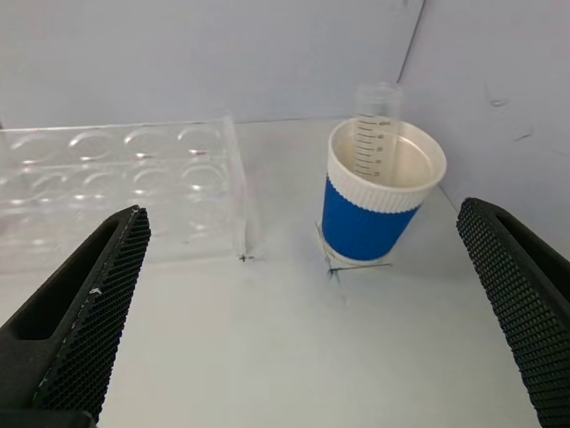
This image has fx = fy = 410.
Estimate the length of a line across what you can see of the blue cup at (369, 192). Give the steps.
True span ≈ 6.6 cm
Edge pixels: (325, 188), (425, 197)
Apparent span = sqrt((425 - 325)^2 + (197 - 188)^2) = 100 px
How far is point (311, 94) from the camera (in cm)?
42.7
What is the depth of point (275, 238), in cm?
33.1
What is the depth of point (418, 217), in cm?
35.9
